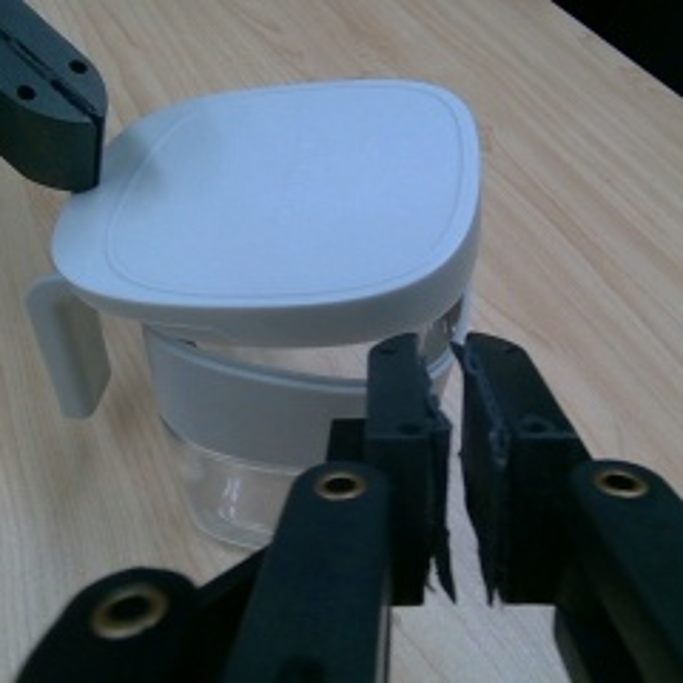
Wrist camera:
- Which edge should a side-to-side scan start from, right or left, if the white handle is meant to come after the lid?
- right
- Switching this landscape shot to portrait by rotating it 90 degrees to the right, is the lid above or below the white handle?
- below
